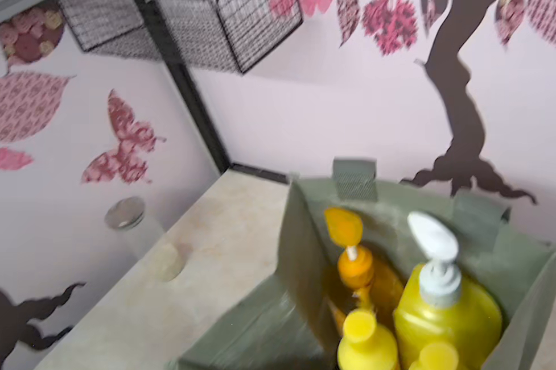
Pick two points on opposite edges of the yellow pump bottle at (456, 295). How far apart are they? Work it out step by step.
Actual size: about 8.0 cm
Edge pixels: (404, 291), (492, 298)
Size in the image = sqrt((492 - 404)^2 + (298 - 291)^2) = 88 px
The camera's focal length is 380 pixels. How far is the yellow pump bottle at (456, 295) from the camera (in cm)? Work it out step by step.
Depth = focal length * actual size / size in the image = 380 * 8.0 / 88 = 34.5 cm
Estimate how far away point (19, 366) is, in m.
0.706
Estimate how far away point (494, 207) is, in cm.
29.4
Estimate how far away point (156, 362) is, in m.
0.626
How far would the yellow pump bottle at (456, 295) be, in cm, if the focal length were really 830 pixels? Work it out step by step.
Depth = focal length * actual size / size in the image = 830 * 8.0 / 88 = 75.5 cm
